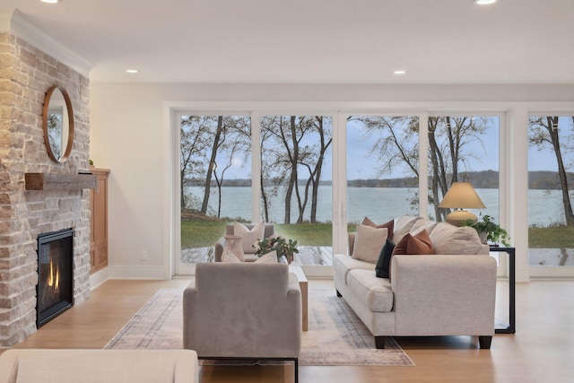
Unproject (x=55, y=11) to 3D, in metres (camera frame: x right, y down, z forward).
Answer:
(-1.79, -1.39, 4.20)

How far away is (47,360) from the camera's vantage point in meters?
1.58

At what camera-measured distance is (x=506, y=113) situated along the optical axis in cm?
748

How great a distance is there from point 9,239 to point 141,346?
1.34 m

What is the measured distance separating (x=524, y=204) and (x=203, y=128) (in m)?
4.44

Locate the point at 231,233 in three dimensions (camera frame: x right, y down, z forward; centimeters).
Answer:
(-69, 53, 681)

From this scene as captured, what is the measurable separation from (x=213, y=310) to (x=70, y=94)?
323cm

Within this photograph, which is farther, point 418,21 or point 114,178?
point 114,178

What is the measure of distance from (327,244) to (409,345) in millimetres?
3173

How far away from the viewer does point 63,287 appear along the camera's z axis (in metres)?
5.52

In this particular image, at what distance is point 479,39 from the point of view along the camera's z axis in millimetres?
4988

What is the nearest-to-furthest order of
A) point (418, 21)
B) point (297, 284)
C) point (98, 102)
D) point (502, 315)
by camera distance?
point (297, 284) → point (418, 21) → point (502, 315) → point (98, 102)

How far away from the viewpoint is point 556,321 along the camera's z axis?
5148 mm

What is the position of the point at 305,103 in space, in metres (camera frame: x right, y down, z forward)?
(0.24, -1.16, 7.23)

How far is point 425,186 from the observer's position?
24.2 ft

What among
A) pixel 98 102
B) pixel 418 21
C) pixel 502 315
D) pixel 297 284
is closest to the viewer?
pixel 297 284

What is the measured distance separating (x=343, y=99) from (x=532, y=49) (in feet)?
8.24

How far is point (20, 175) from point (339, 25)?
2906 millimetres

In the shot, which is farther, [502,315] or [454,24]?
[502,315]

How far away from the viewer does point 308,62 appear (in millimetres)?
5934

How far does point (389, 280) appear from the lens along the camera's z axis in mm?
4559

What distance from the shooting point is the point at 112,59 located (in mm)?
5855
